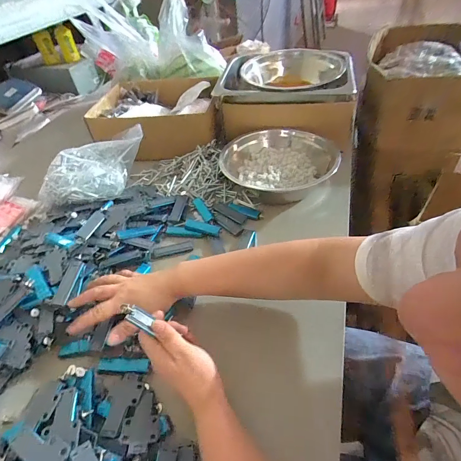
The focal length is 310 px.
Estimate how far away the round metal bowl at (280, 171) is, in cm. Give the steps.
Endpoints: (218, 163), (340, 163)
True size ~ 27.5 cm
Size in the image = 340 - 218 = 122 px
Distance = focal length * true size / size in the image = 310 * 27.5 / 122 = 69.9 cm
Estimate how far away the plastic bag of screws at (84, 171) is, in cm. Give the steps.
Endpoints: (40, 203), (140, 125)
True size ~ 29.0 cm
Size in the image = sqrt((140 - 40)**2 + (203 - 125)**2) = 127 px
Distance = focal length * true size / size in the image = 310 * 29.0 / 127 = 70.8 cm
